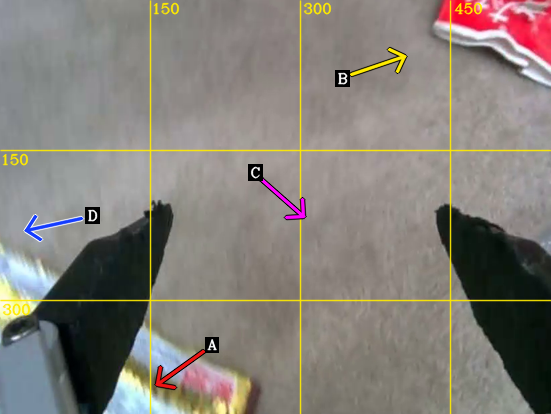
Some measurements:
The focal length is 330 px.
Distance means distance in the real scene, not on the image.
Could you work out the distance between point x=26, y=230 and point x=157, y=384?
12.4cm

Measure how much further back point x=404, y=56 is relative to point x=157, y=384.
13.6cm

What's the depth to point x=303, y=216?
25.8cm

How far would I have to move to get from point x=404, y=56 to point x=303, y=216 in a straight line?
17.9cm

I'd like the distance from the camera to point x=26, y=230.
22.2cm

